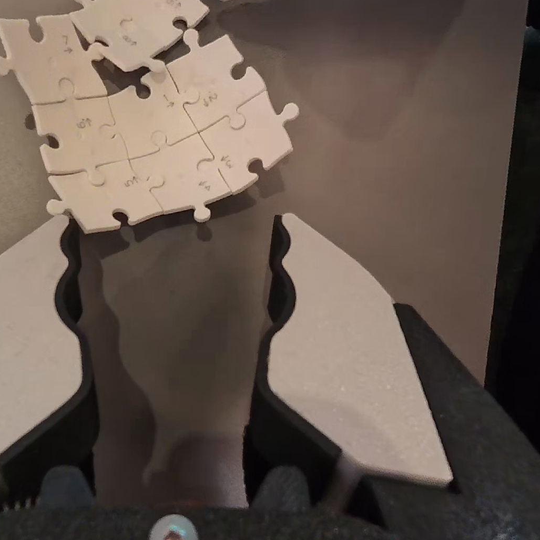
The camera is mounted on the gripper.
what is distance of the surface at x=387, y=208 to the camera
[mm] -> Maybe 185 millimetres.
As seen in the photo, which lies farther from the camera: the surface at x=315, y=30 or the surface at x=181, y=329? -> The surface at x=315, y=30 sits farther back.
Is the surface at x=346, y=218 nearer to the camera than the surface at x=502, y=358, or the other way round? -> Pretty sure it's the surface at x=346, y=218.
